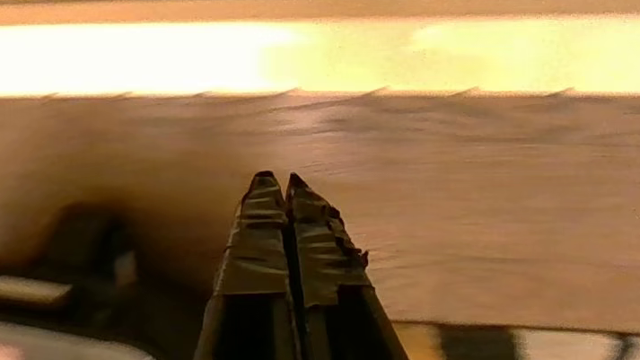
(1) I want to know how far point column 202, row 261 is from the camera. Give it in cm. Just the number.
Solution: 63.7
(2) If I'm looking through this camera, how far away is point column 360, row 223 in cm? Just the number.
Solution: 61.8
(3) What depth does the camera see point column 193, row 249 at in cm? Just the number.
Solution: 63.3
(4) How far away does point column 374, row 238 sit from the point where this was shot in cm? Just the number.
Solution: 62.4
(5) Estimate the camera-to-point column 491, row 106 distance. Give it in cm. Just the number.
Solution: 57.2
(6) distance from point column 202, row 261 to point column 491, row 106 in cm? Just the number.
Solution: 33.5
